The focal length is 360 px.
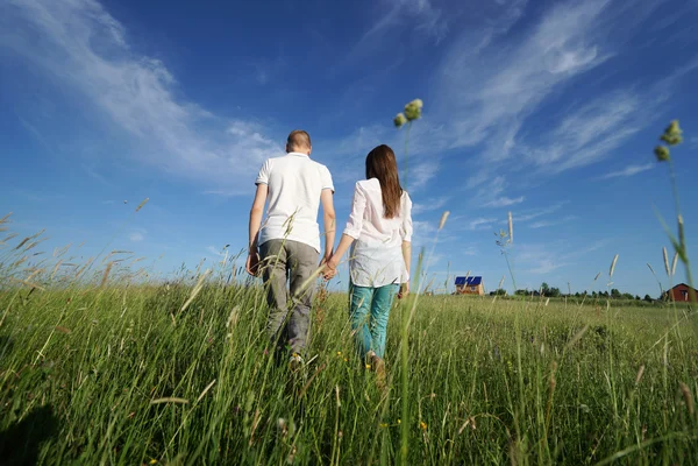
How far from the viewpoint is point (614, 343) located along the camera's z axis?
4848 mm

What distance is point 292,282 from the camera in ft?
11.0

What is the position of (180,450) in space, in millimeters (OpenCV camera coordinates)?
(-657, 848, 1402)

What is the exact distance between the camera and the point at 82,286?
410 centimetres

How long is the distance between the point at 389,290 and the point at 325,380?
4.74ft

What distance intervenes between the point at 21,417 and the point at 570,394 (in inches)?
116

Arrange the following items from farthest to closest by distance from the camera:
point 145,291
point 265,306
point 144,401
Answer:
point 145,291, point 265,306, point 144,401

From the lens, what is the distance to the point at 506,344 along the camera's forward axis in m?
3.90

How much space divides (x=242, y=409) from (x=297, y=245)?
1.85 metres

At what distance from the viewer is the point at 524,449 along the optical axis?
125 cm

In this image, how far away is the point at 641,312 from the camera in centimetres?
944

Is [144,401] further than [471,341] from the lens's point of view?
No

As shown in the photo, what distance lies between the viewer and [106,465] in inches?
54.8

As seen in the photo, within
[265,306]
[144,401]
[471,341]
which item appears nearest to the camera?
[144,401]

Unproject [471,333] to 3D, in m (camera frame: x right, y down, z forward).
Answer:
(1.48, 1.21, 4.32)

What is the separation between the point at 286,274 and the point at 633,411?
8.90 feet

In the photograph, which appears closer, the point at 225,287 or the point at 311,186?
the point at 311,186

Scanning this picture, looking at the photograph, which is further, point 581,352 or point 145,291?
point 145,291

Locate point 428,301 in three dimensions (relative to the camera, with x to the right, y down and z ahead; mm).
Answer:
(1609, 1374, 7246)

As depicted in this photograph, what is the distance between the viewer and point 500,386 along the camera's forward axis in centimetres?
263

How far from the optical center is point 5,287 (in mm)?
3484

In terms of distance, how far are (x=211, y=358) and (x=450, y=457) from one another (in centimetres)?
148

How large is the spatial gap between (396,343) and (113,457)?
10.0 feet
